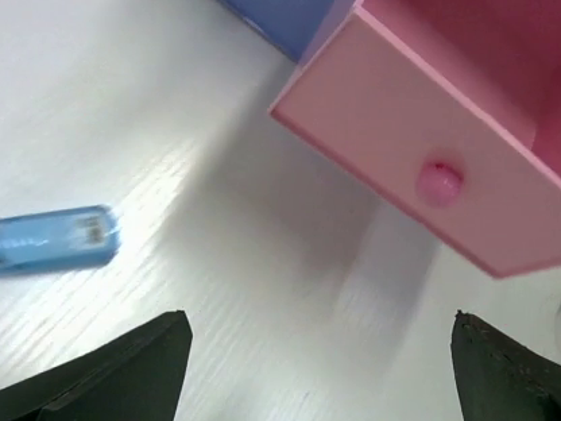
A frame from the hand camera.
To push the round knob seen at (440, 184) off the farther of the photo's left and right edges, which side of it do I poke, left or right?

Right.

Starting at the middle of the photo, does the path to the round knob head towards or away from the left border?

Away from.

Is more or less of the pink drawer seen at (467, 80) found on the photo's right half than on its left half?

More.

